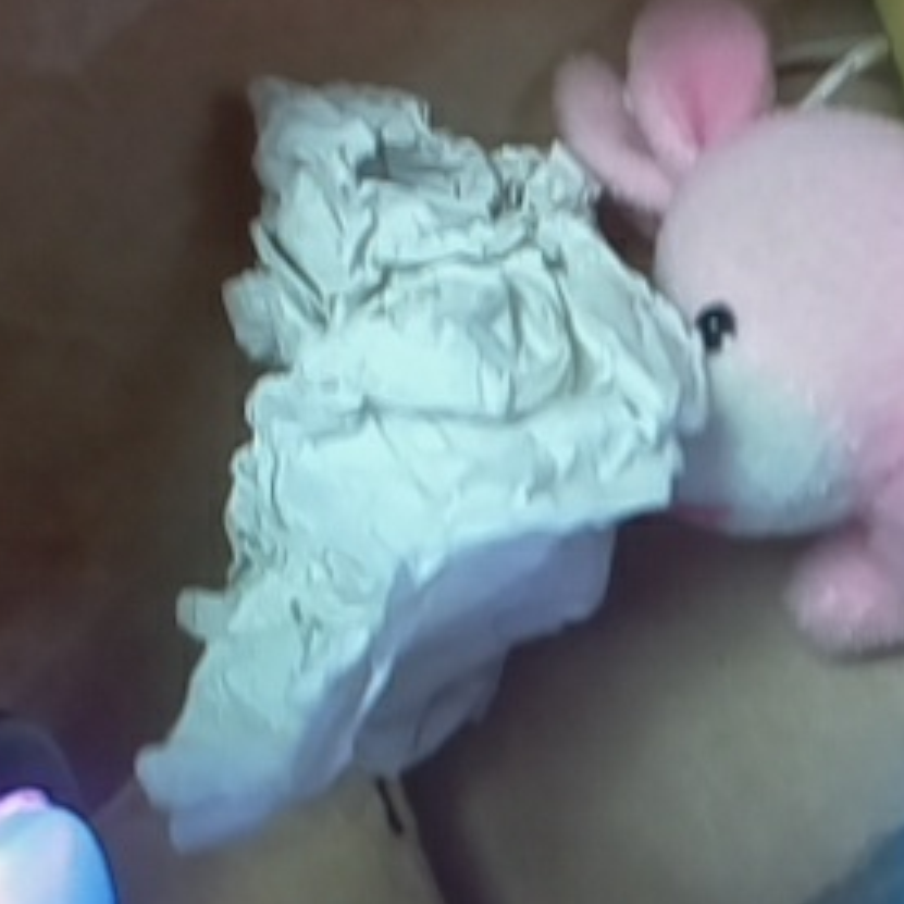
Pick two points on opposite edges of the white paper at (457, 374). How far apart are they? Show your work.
Real size ≈ 6.9 cm
Edge pixels: (389, 776), (497, 148)
Size in the image = √((497 − 389)² + (776 − 148)²) = 637 px
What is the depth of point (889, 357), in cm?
9.0
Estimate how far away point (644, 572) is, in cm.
12.5
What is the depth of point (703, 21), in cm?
12.0
